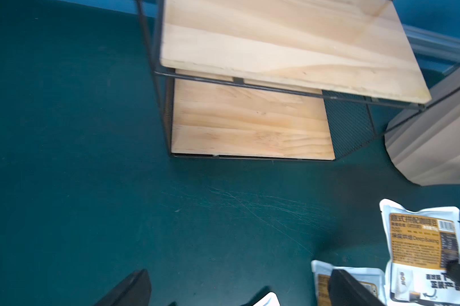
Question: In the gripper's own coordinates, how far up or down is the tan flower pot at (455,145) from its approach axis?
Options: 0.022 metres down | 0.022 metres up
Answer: 0.022 metres down

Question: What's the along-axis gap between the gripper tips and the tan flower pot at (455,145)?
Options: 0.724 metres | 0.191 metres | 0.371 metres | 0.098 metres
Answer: 0.191 metres

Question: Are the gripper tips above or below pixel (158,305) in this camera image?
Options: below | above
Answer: above

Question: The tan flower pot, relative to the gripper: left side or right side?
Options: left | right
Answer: right

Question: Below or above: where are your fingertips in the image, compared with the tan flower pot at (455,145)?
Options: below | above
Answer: below

